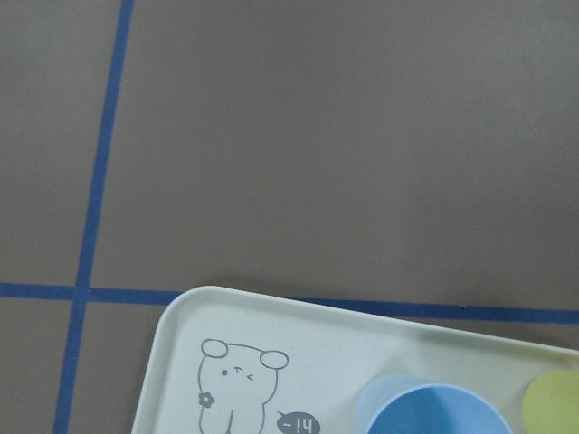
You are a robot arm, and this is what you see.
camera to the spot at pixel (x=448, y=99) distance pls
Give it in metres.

0.322 metres.

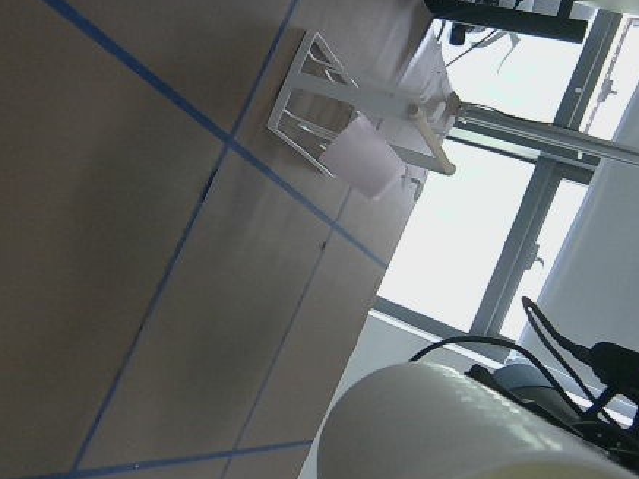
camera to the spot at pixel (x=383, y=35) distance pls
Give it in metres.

1.026 metres.

